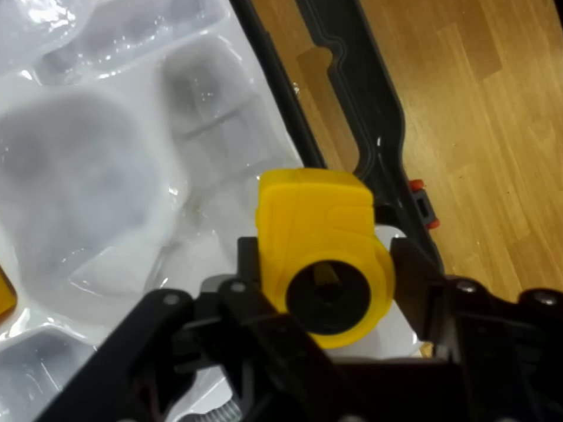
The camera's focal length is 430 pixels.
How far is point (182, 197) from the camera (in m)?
0.173
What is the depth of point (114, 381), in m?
0.088
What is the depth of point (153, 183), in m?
0.173
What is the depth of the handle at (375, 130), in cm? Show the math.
Physical span ≈ 2.3 cm
Endpoints: (354, 138), (404, 121)
Apparent span = √((404 − 354)² + (138 − 121)²) = 53 px
Distance = focal length × physical span ÷ apparent span = 430 × 2.3 ÷ 53 = 18.7 cm
